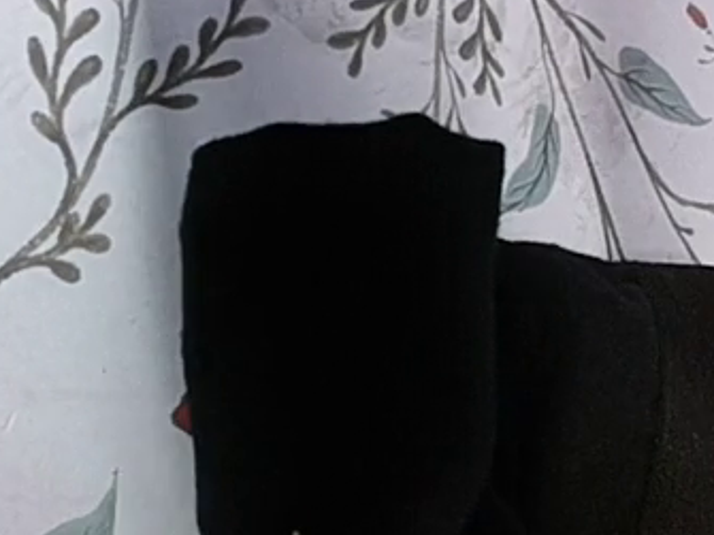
From this vantage point, how far off is the point at (131, 310)?
1) 0.102 m
2) 0.183 m
3) 0.331 m
4) 0.056 m
=> 1)
Looking at this photo, what's the depth of the point at (542, 278)?
1) 0.068 m
2) 0.045 m
3) 0.030 m
4) 0.103 m
=> 4)
So how far away from us is the point at (77, 165) in this picture?
1) 0.174 m
2) 0.099 m
=> 2)
What's the as-the-crow-flies distance from the point at (627, 69) to the point at (131, 433)?
1) 0.124 m
2) 0.031 m
3) 0.062 m
4) 0.016 m
=> 1)
Measured from the camera, is the point at (131, 433) farther than the point at (429, 516)?
1) Yes
2) No
=> 1)
Give me the depth of the point at (627, 69).
1) 0.148 m
2) 0.032 m
3) 0.053 m
4) 0.089 m
=> 1)
